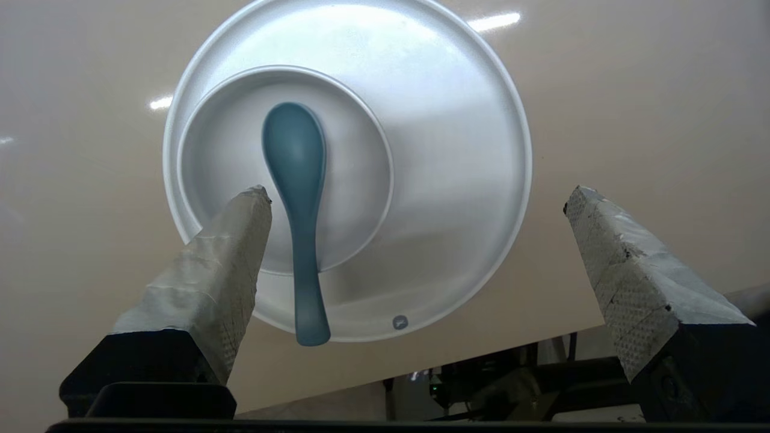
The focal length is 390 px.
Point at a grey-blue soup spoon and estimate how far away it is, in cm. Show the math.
Position in the image: (298, 198)
Edge pixels: (286, 102), (329, 338)
Apparent size = √((329 - 286)² + (338 - 102)²) = 240 px
Physical size ≈ 14.5 cm
Depth = focal length · physical size / apparent size = 390 · 14.5 / 240 = 23.6 cm
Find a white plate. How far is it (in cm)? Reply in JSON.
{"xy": [456, 151], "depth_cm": 28.0}
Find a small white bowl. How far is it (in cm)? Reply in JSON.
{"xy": [349, 180], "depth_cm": 27.5}
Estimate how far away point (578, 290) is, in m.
0.33
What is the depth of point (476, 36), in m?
0.25
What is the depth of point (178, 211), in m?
0.27
